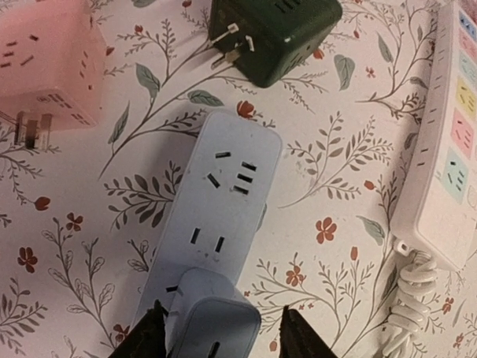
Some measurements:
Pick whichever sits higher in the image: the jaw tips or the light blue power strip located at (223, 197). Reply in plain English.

In the image, the light blue power strip located at (223, 197) appears higher than the jaw tips.

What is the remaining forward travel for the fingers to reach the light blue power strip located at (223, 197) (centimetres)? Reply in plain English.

The forward offset of the light blue power strip located at (223, 197) from the gripper's fingertips along the gripper's axis is 5.5 centimetres.

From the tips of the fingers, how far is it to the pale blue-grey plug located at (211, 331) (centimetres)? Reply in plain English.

From the fingertips, the distance to the pale blue-grey plug located at (211, 331) comes to 1.0 centimetres.

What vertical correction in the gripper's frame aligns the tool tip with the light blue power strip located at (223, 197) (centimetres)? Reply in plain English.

In the gripper's own frame, the vertical correction needed to align with the light blue power strip located at (223, 197) is 2.5 centimetres up.

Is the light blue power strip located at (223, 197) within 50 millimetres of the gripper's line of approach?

yes

